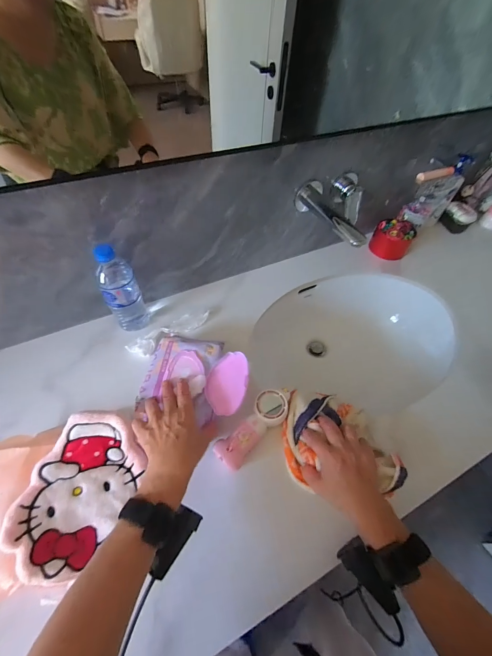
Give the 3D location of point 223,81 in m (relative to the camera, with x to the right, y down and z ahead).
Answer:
(-0.143, -1.599, 1.847)

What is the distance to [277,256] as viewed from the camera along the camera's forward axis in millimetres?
738

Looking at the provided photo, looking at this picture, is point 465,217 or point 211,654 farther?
point 465,217

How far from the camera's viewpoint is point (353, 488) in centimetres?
37.7

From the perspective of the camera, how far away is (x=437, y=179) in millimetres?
655

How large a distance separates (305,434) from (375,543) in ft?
0.519

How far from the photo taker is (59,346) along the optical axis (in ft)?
1.831

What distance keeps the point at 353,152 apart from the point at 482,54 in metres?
0.610

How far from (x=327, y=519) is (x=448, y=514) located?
1153mm

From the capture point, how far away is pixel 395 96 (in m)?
1.004

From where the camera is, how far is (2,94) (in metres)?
0.683

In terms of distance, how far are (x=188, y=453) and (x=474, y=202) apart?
1093 millimetres

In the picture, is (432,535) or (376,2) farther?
(432,535)

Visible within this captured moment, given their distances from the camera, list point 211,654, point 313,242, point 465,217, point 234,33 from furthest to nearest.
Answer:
point 234,33 → point 465,217 → point 313,242 → point 211,654

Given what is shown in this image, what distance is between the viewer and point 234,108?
191.0 cm

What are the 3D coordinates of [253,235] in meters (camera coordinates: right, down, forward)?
(0.017, -0.212, 0.650)

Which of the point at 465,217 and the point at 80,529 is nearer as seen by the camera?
the point at 80,529

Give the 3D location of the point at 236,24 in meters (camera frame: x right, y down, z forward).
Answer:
(-0.055, -1.698, 1.593)

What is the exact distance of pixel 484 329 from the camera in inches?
32.06

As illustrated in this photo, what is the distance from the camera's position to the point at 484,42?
0.781 m

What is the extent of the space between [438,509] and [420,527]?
14.1 centimetres

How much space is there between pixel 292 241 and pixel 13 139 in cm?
71.8

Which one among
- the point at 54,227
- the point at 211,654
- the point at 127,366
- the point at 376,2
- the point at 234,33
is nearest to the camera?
the point at 211,654
